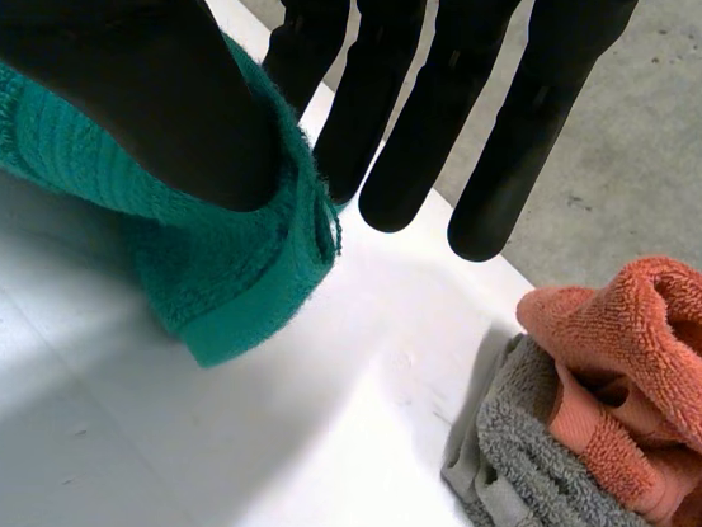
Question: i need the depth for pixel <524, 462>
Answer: about 0.229 metres

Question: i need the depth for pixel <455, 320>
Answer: about 0.398 metres

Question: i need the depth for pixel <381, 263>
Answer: about 0.382 metres

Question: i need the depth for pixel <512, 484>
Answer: about 0.230 metres

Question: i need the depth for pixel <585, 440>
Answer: about 0.222 metres

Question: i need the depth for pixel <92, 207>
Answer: about 0.221 metres

